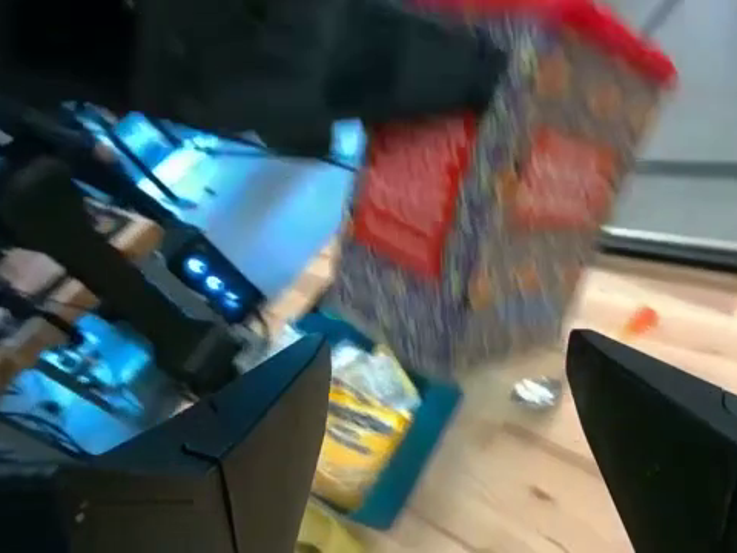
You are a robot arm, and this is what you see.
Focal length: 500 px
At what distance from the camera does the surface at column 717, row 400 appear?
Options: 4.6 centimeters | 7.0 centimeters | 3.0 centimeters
7.0 centimeters
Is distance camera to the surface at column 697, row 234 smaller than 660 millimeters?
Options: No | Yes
No
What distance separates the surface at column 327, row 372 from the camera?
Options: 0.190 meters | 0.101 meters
0.101 meters
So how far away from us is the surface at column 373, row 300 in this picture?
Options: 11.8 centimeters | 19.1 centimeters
11.8 centimeters
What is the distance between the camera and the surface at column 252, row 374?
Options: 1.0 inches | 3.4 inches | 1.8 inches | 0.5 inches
3.4 inches
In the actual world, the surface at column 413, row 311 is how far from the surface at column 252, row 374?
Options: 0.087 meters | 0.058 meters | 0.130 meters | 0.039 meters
0.039 meters
